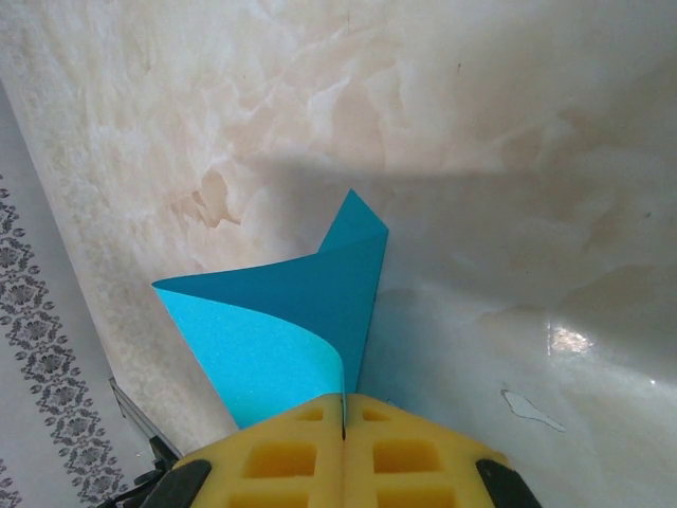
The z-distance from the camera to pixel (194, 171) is 20.8 centimeters.
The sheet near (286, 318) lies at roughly 11.3 centimeters from the camera.
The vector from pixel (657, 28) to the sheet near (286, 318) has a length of 9.7 centimeters.
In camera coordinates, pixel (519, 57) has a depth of 8.3 centimeters.
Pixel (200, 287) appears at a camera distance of 12.5 centimeters.
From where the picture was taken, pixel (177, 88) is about 19.4 centimeters away.
